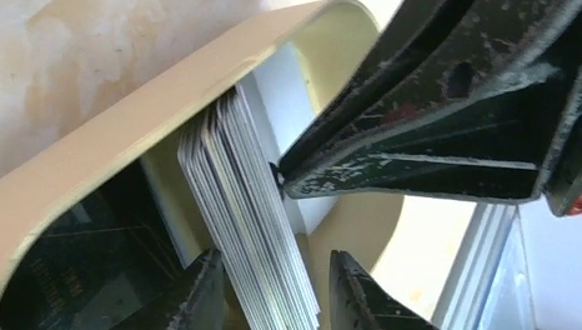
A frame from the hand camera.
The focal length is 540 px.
The spot at column 570, row 178 lies at roughly 147 mm from the camera.
Depth comparison of the spot at column 361, row 140 and the spot at column 25, row 278: the farther is the spot at column 361, row 140.
From the camera's viewpoint, the closer of the spot at column 536, row 313 and the spot at column 310, row 40 is the spot at column 310, row 40.
The spot at column 217, row 235 is at a depth of 156 mm.
